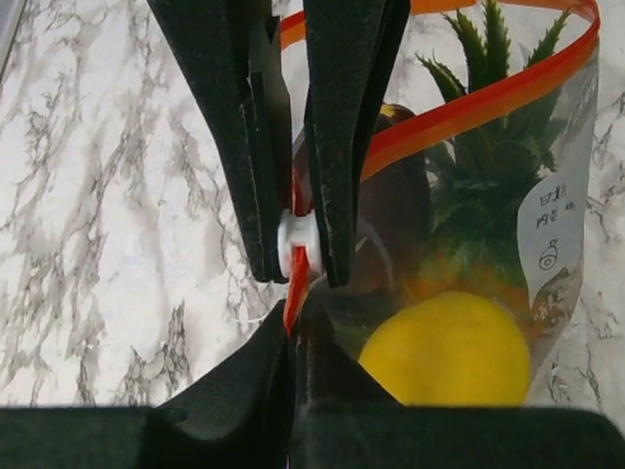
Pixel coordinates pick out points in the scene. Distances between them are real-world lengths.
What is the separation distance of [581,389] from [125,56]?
54.7 centimetres

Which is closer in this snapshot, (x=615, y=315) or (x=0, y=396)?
(x=615, y=315)

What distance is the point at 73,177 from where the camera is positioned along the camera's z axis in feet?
1.86

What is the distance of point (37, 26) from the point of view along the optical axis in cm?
71.0

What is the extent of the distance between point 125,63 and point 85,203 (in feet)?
0.55

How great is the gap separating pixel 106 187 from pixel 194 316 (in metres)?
0.18

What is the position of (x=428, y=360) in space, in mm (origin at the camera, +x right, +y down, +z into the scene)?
(43, 47, 205)

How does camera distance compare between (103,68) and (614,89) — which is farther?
(103,68)

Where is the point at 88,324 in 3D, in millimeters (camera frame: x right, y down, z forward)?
(-195, 79, 483)

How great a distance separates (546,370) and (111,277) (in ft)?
1.19

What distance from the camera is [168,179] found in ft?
1.68

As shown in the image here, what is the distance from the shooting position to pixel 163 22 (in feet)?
0.32

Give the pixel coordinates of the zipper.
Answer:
[472, 105]

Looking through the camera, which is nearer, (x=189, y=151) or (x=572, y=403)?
(x=572, y=403)

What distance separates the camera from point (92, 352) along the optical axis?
1.541 feet

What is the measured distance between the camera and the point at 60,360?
1.578ft

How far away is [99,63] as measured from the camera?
0.62m

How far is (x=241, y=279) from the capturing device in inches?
17.22
